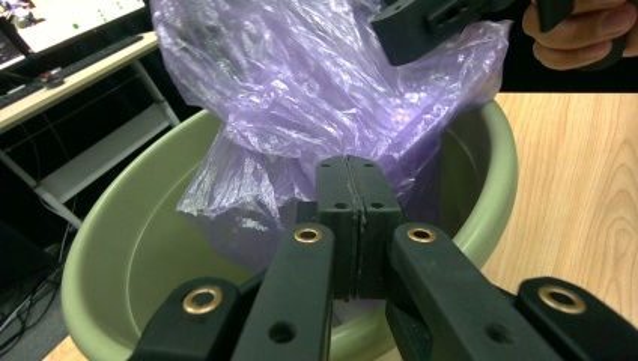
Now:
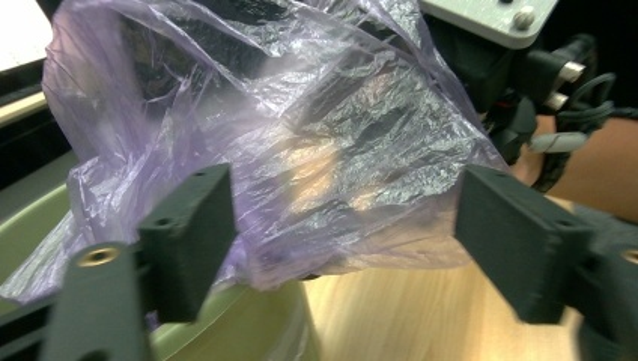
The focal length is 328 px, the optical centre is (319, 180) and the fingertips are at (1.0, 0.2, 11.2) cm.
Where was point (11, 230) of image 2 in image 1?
[148, 162]
